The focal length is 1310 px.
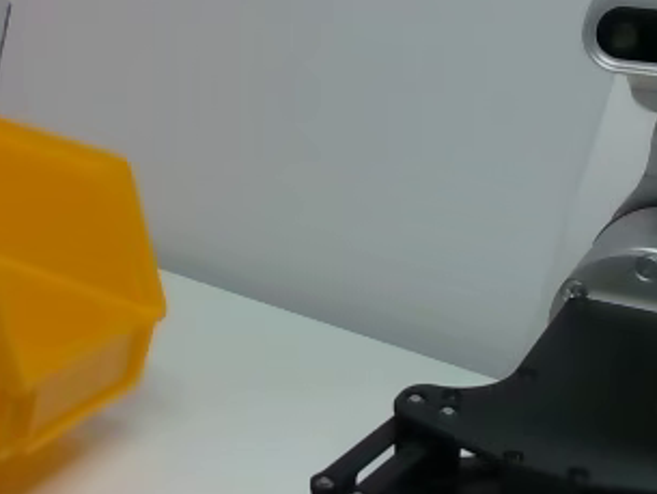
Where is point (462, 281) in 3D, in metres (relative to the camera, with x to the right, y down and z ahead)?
(0.088, 0.023, 0.872)

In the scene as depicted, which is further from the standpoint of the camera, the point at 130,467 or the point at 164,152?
the point at 164,152

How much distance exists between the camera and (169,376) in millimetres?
686

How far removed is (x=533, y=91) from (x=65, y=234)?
374 mm

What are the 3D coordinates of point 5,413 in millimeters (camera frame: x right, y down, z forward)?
(-115, 59, 460)

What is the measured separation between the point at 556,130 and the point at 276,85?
185 millimetres

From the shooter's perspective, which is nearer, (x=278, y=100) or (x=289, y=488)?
(x=289, y=488)

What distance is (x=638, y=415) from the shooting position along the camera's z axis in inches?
14.59

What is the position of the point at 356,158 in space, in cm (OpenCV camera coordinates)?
(1.9, -5.9, 87.4)

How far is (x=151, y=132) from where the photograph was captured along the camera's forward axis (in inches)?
35.36

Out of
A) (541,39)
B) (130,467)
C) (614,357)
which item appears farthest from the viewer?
(541,39)

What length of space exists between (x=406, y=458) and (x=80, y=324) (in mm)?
250

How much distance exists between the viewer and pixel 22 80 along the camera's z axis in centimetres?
90.8

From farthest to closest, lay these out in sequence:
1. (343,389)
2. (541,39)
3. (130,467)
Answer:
(541,39) > (343,389) > (130,467)

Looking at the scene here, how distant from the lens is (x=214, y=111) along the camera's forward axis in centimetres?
88.8

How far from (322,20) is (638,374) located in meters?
0.52

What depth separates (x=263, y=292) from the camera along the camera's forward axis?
0.90 m

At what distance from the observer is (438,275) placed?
34.42 inches

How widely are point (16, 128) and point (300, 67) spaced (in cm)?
32.1

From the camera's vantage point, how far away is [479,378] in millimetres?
833

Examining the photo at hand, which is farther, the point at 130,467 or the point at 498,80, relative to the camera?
the point at 498,80

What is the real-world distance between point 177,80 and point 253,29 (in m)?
0.06

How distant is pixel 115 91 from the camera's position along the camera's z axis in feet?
2.95
